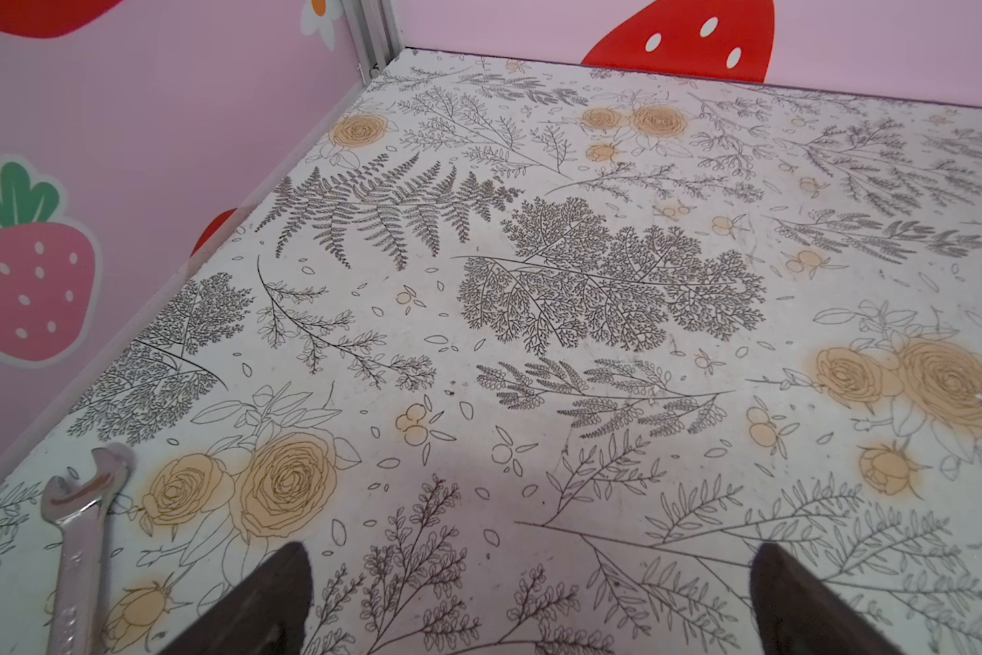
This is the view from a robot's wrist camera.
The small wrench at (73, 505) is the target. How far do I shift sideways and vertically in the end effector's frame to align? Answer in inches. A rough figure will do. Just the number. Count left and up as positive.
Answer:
(7, -2)
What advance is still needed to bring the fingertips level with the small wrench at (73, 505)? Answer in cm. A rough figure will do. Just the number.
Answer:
6
